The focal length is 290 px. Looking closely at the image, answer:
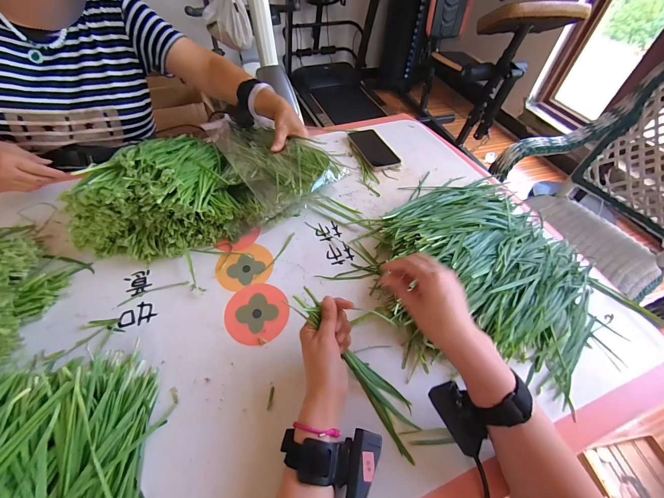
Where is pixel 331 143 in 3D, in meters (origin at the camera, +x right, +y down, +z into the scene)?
(-0.002, -0.273, 0.753)

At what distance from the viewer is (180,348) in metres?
0.405

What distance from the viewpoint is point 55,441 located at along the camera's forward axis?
297mm

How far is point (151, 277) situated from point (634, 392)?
73.9 centimetres

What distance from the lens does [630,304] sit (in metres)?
0.470

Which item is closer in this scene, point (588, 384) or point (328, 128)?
point (588, 384)

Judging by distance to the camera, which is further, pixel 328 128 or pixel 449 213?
pixel 328 128

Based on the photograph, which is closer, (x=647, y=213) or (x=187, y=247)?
(x=187, y=247)

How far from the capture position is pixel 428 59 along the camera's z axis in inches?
94.51

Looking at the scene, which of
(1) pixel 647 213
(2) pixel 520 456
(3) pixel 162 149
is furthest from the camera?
(1) pixel 647 213

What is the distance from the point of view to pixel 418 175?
0.674 meters

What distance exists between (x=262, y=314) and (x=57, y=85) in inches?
26.64

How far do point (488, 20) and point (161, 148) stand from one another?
6.022 ft

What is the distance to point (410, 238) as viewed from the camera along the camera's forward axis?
0.479 m

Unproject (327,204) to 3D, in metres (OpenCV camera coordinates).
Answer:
(-0.009, -0.090, 0.592)

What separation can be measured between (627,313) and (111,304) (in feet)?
2.603

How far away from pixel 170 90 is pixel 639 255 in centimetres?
243.1

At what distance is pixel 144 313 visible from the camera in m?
0.437

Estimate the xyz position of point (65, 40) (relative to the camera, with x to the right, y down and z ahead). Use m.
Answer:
(-0.557, -0.436, 0.608)

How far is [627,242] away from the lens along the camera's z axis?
1.004 m

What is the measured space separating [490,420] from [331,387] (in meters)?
0.164

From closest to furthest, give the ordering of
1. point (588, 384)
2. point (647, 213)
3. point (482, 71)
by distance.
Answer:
point (588, 384) < point (647, 213) < point (482, 71)

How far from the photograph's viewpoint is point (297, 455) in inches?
11.31
